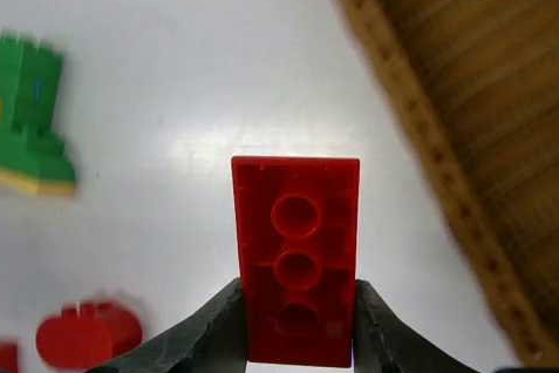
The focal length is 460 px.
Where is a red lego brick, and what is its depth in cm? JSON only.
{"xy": [297, 203], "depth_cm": 12.5}
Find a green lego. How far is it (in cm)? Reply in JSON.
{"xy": [5, 144], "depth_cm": 30.9}
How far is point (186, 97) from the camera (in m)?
0.303
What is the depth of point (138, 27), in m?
0.311
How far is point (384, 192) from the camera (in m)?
0.271
